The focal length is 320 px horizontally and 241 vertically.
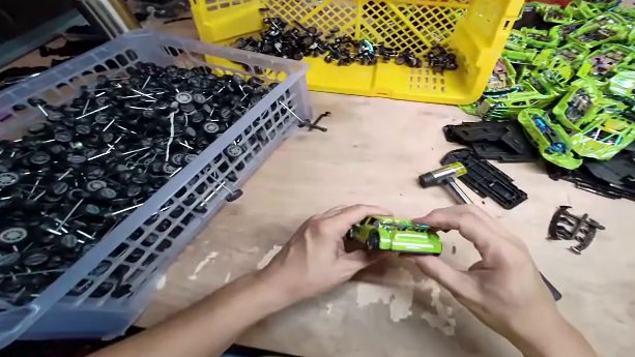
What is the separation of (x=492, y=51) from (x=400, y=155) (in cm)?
24.6

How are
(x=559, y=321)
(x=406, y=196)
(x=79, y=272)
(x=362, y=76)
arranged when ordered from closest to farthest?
1. (x=559, y=321)
2. (x=79, y=272)
3. (x=406, y=196)
4. (x=362, y=76)

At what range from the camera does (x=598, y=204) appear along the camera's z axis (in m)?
0.396

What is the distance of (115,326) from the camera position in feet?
1.209

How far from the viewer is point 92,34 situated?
27.35 inches

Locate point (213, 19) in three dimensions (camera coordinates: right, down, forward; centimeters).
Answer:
(-17.0, -34.1, 49.0)

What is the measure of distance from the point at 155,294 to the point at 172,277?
0.89 inches

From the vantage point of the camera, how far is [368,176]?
1.472 ft

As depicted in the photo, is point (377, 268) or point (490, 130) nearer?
point (377, 268)

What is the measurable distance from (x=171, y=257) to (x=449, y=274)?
288 millimetres

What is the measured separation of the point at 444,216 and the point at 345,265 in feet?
0.342

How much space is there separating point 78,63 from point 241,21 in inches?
10.41

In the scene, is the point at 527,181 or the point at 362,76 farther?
the point at 362,76

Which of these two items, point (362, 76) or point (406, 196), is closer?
point (406, 196)

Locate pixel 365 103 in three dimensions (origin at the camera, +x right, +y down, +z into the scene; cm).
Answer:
(8.3, -17.1, 53.1)

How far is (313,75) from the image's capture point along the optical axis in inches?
23.27

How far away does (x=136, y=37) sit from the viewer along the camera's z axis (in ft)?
1.551

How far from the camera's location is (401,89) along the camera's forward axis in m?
0.525

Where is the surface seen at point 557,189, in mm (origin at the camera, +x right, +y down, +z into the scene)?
(328, 21, 415)

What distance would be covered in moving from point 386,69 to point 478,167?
0.975 ft

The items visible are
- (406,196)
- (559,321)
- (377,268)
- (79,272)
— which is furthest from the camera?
(406,196)

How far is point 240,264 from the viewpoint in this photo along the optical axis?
40.4 centimetres

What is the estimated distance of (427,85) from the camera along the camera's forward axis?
529 millimetres
